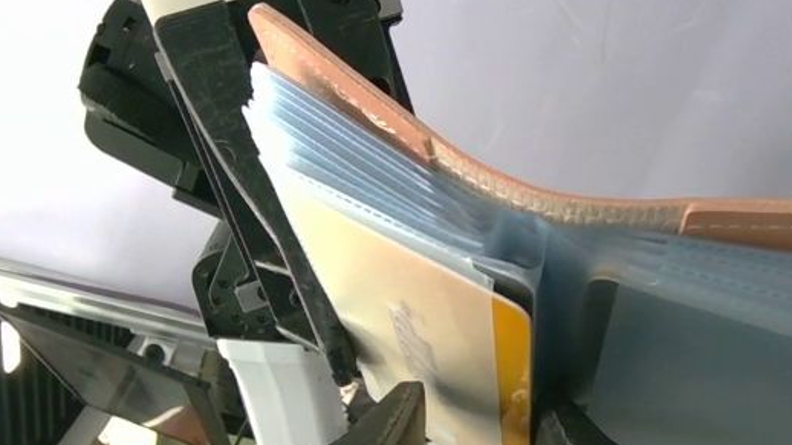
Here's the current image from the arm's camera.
If the image is turned a quarter turn clockwise, does the orange-edged credit card at 438,340 end up higher or lower than the sleeves at 766,386?
Answer: higher
Counting the orange-edged credit card at 438,340 and the sleeves at 766,386, how many lie further right in the image than the sleeves at 766,386: one or none?
Answer: none
